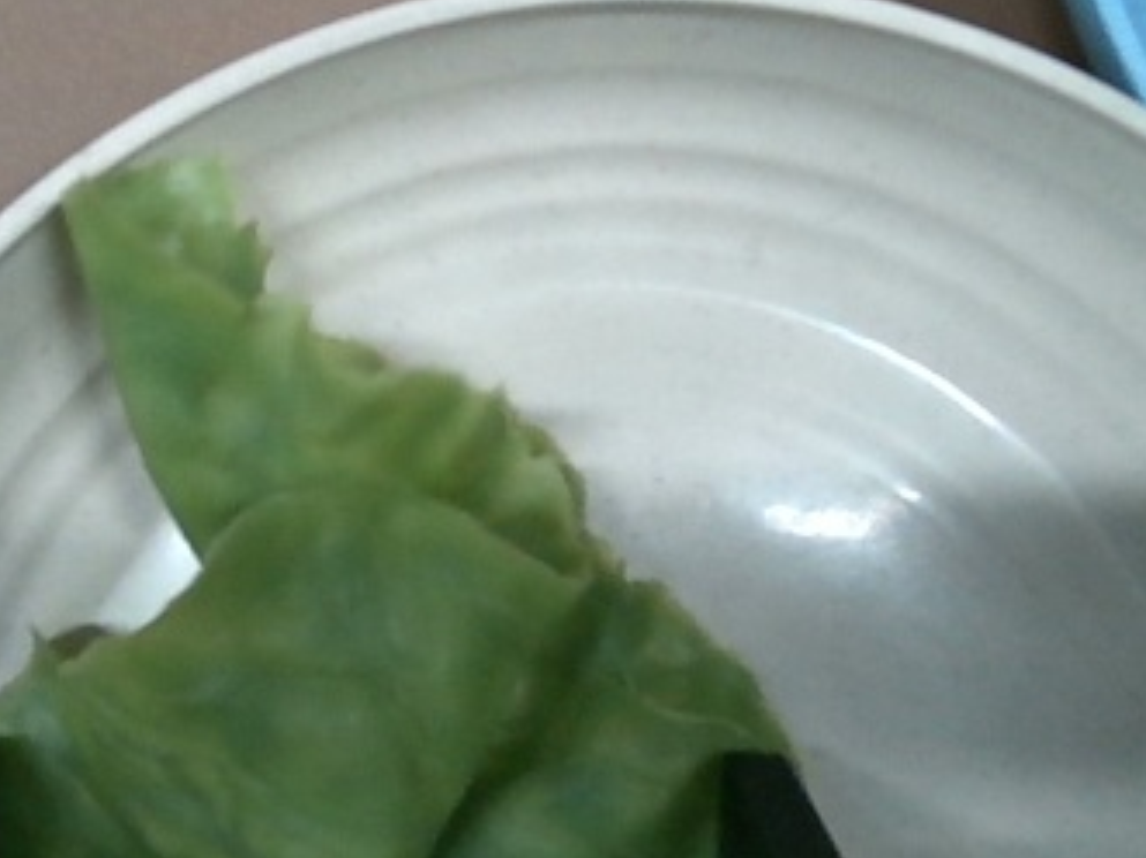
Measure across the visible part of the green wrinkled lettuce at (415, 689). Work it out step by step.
Real size ~ 7.3 cm
Edge pixels: (92, 648), (775, 735)
Size in pixels = sqrt((775 - 92)**2 + (735 - 648)**2) = 689 px
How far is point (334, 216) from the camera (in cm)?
14.8
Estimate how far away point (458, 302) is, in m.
0.16
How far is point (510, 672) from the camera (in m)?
0.13
